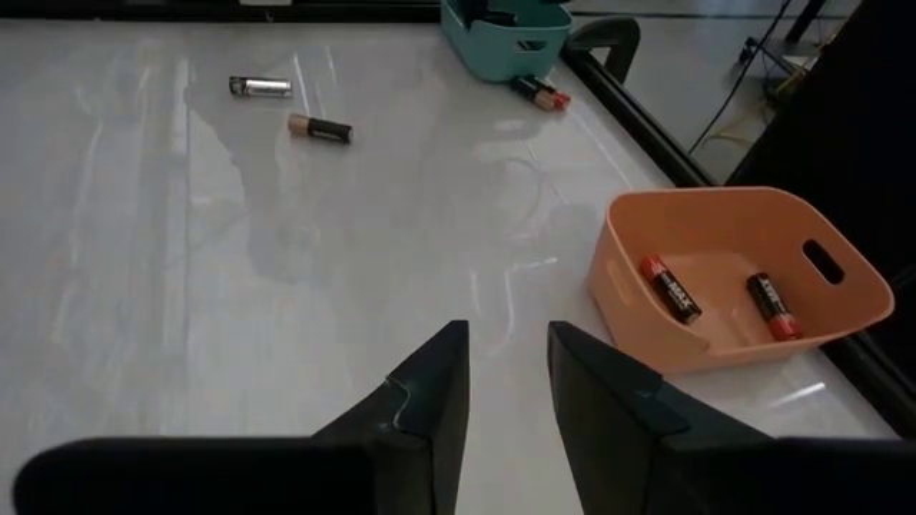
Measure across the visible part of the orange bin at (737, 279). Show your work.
True size ≈ 15.8 cm
Edge pixels: (591, 292), (860, 254)
Apparent size = √((860 - 591)² + (292 - 254)²) = 272 px
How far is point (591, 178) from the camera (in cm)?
38.3
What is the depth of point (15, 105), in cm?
33.4
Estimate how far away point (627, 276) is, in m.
0.248
